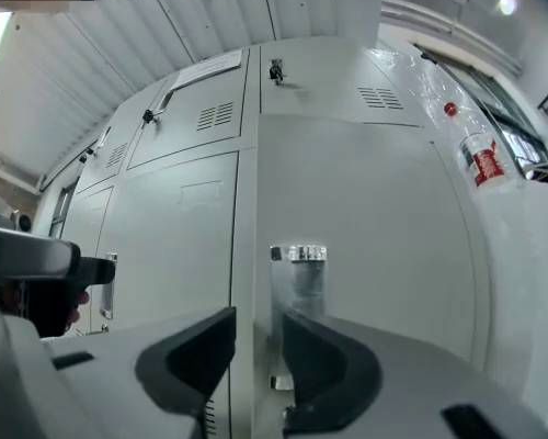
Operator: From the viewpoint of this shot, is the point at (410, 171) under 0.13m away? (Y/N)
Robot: N
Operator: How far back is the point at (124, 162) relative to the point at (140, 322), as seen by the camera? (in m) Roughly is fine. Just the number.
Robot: 0.12
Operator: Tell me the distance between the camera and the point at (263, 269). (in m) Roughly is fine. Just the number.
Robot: 0.16
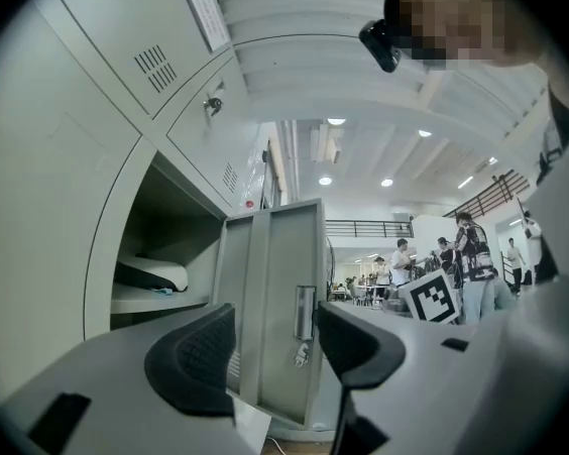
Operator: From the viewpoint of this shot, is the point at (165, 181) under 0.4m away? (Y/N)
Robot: Y
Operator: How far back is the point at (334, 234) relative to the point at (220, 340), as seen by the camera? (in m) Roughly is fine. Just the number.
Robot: 6.47
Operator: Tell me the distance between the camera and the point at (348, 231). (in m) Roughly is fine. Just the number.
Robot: 6.55
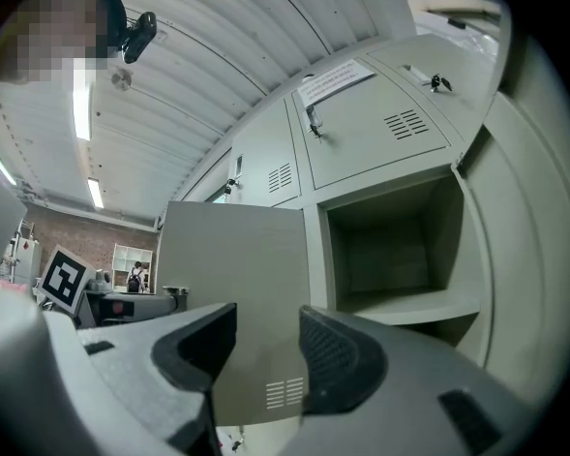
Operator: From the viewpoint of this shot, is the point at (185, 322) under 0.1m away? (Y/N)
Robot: Y
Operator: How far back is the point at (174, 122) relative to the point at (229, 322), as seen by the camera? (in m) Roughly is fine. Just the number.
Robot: 1.13
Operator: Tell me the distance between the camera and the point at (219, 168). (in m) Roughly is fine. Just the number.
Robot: 1.72
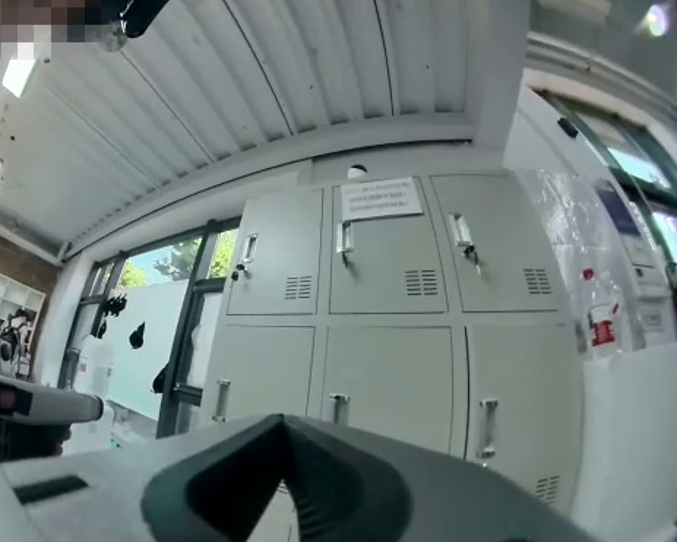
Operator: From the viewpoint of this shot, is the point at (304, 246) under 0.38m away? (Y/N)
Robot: N
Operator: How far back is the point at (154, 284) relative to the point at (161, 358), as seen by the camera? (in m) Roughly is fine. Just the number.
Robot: 0.42
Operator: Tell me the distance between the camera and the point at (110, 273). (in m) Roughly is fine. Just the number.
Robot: 1.95
